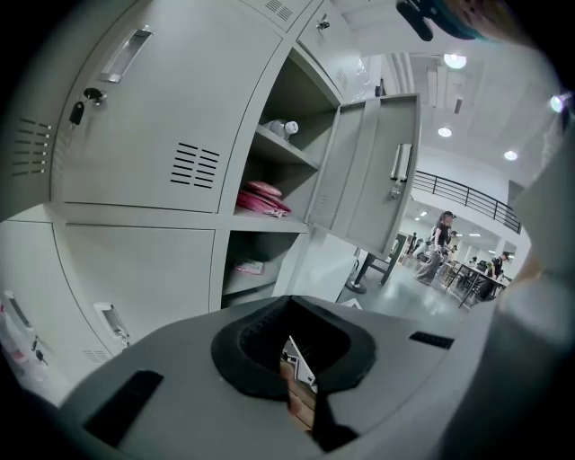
point column 414, row 226 distance from lens (inches) = 158
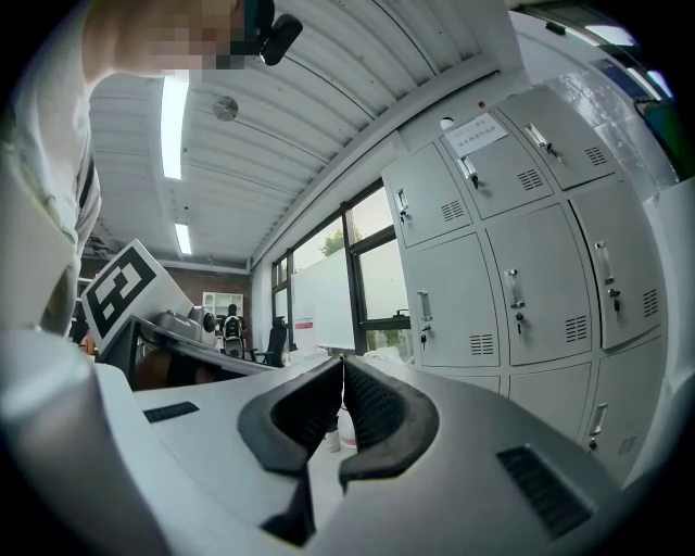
point column 266, row 357 distance from lens (inches) = 78
